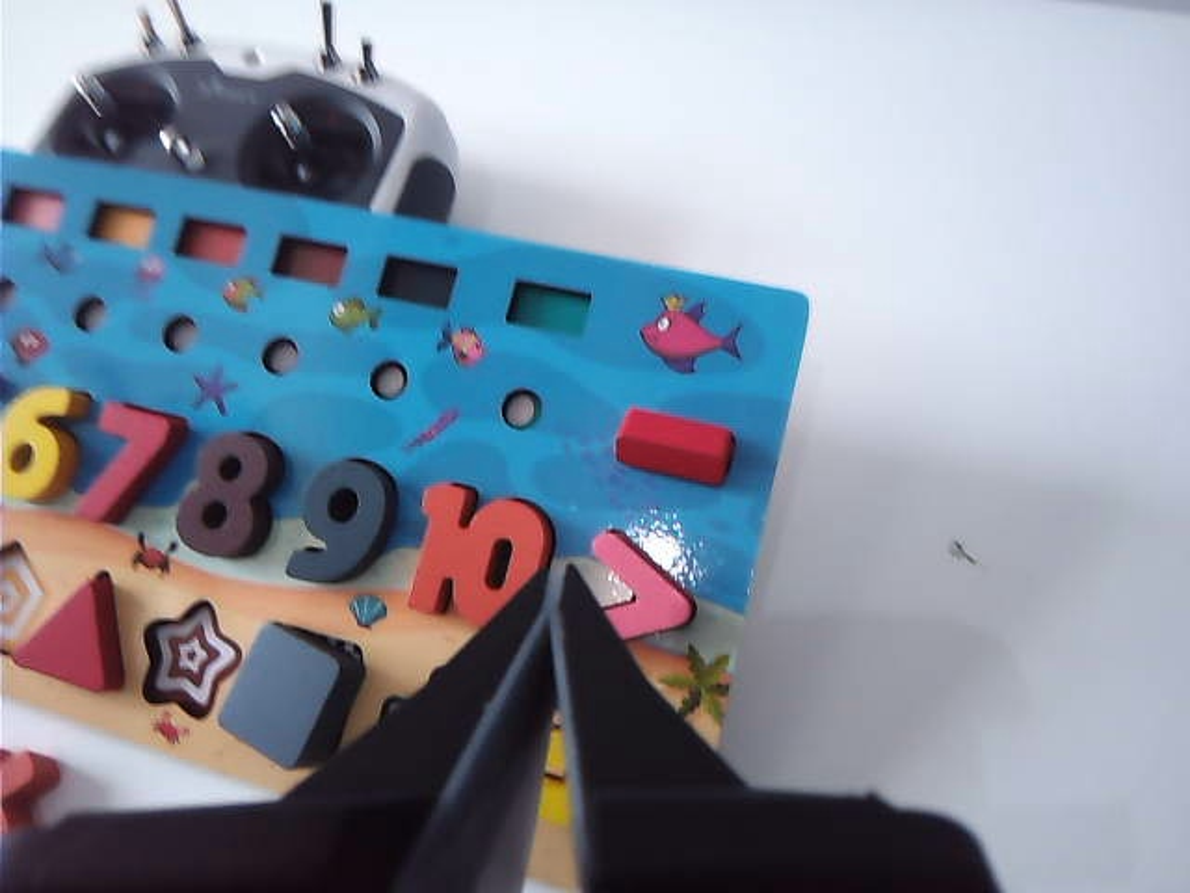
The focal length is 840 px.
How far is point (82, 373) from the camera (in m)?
0.284
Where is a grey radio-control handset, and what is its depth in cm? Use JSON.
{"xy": [263, 131], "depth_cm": 31.2}
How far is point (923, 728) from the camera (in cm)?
24.7
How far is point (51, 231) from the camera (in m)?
0.295
